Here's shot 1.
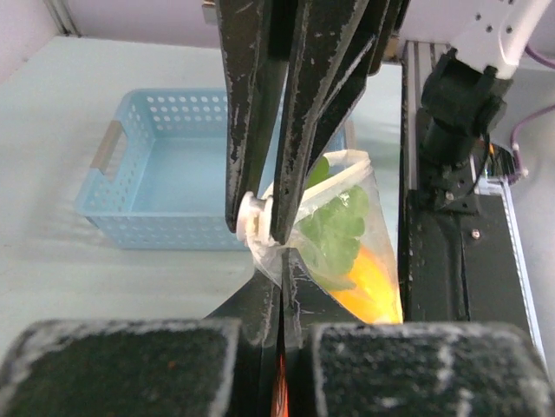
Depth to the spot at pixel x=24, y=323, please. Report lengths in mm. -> 399
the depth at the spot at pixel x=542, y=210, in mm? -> 454
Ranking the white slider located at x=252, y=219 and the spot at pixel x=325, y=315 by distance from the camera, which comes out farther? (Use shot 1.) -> white slider located at x=252, y=219
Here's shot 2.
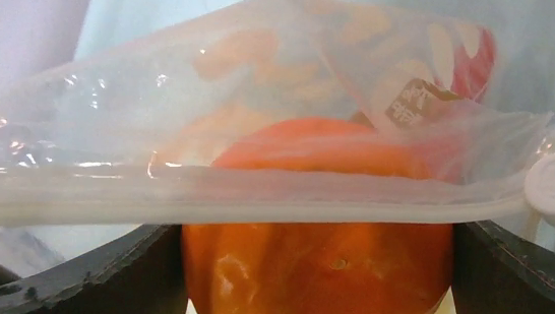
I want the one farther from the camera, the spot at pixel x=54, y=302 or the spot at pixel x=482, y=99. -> spot at pixel x=482, y=99
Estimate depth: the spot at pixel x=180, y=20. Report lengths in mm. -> 474
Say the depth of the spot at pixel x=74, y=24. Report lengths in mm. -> 646
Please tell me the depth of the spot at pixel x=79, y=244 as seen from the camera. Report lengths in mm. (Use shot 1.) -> 458
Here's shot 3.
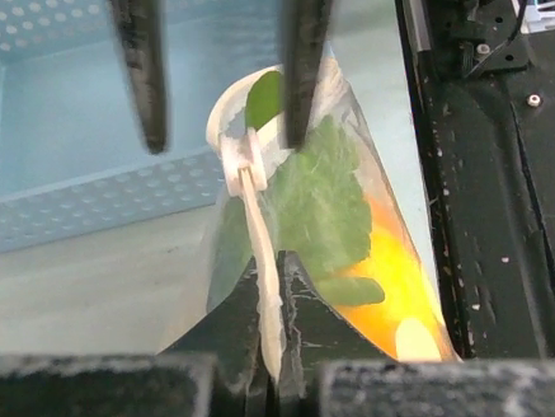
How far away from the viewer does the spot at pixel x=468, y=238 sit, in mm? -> 367
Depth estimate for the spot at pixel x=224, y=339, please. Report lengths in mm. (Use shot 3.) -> 86
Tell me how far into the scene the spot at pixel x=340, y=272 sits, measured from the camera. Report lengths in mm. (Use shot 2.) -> 109
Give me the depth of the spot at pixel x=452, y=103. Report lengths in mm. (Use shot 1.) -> 410
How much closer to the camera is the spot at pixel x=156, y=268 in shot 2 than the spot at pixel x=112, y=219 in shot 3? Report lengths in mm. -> 288
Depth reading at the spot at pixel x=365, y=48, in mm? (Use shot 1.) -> 129
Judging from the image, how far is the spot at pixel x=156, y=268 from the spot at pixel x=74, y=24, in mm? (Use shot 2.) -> 629
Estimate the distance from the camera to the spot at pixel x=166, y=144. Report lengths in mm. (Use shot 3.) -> 130
